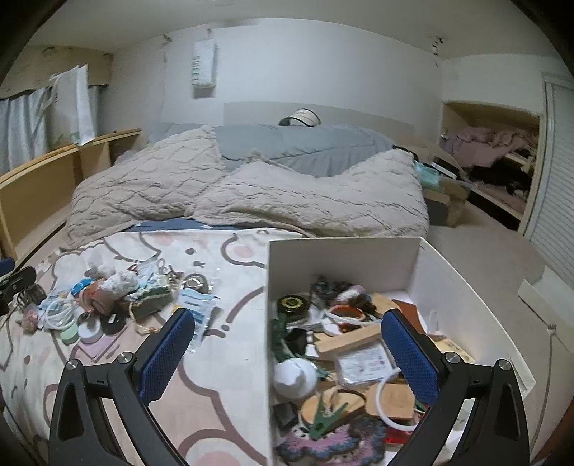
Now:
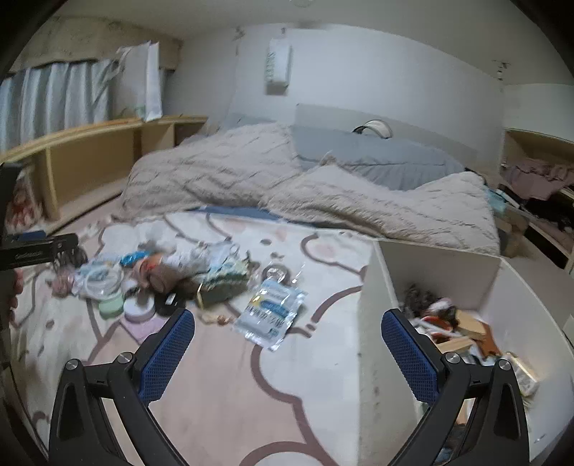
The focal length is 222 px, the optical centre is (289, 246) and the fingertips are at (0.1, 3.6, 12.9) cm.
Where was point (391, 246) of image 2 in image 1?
[286, 244]
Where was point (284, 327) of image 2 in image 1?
[200, 330]
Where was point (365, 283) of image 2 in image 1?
[267, 281]
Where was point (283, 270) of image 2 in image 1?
[201, 277]
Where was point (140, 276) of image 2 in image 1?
[84, 304]
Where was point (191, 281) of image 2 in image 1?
[125, 301]
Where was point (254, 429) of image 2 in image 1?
[184, 420]
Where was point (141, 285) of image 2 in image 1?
[87, 311]
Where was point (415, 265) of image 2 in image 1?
[319, 257]
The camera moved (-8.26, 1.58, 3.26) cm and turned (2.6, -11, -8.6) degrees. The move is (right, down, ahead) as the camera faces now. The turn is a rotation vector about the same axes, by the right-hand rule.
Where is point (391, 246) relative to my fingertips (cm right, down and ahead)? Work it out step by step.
Match in image 1: (286, 244)
Lens distortion: too large to triangulate
Depth by eye ≈ 28.1 cm
Right of the camera ≈ 14.1 cm
Down from the camera ≈ -0.1 cm
From the fingertips = (right, down, depth) - fingertips = (14.1, -0.1, 28.1) - (0.1, 3.6, 12.9) = (14.0, -3.7, 15.2) cm
Between the fingers? no
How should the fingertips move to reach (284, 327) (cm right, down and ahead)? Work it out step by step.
Match in image 1: (200, 330)
Lens distortion: too large to triangulate
Depth by eye ≈ 27.3 cm
Right of the camera ≈ -0.7 cm
Down from the camera ≈ 10.3 cm
From the fingertips = (right, down, depth) - fingertips = (-0.7, 10.3, 27.3) - (0.1, 3.6, 12.9) = (-0.8, 6.7, 14.4) cm
Between the fingers? no
